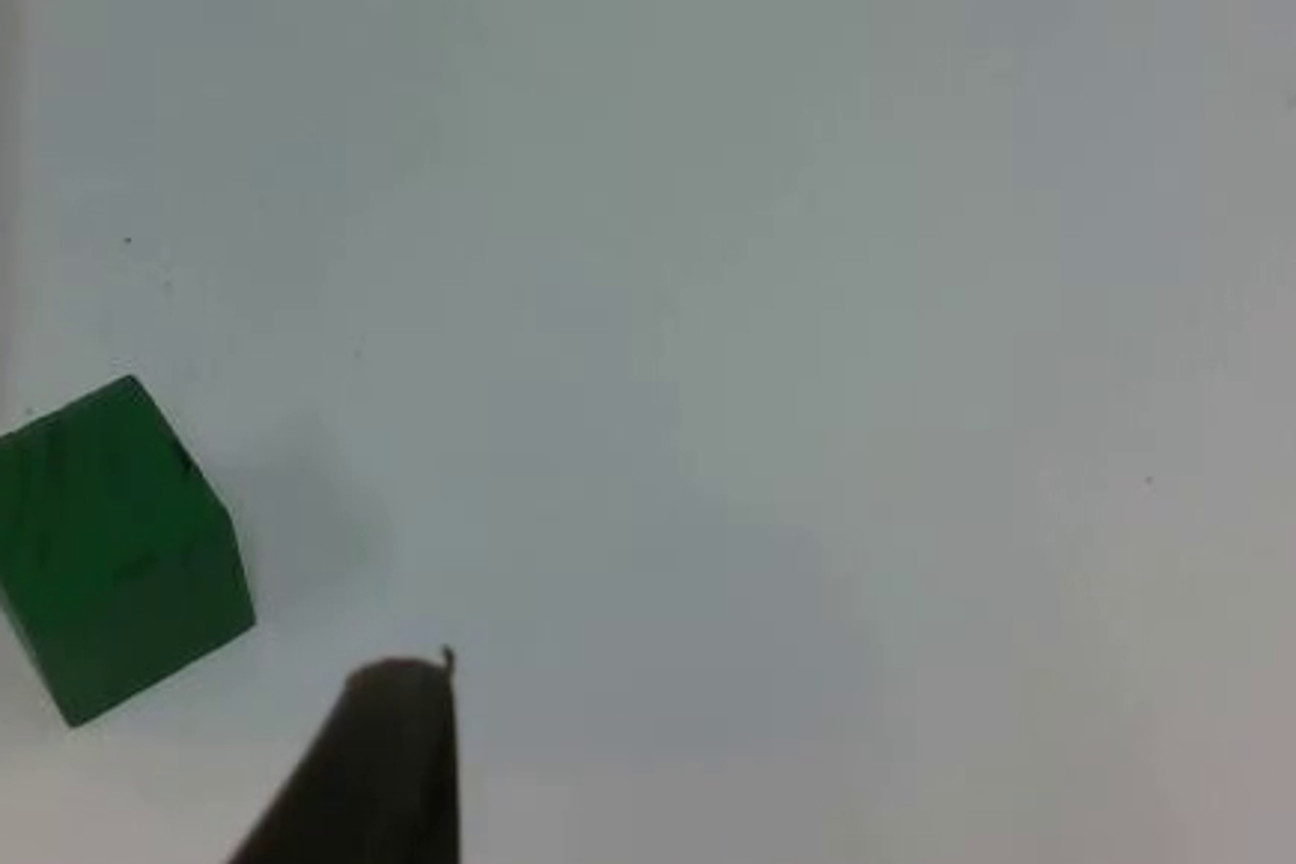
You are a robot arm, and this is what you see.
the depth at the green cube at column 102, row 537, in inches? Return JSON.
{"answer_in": 16}
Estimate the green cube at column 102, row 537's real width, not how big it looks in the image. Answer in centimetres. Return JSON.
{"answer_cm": 5}
